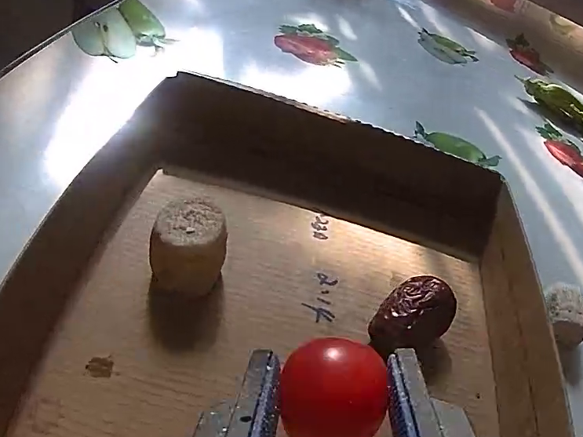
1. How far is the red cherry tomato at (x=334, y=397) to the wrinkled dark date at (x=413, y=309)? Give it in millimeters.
93
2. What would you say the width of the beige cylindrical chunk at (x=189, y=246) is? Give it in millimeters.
31
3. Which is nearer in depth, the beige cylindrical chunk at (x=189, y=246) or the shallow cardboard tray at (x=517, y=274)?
beige cylindrical chunk
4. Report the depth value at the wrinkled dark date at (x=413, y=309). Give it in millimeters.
196
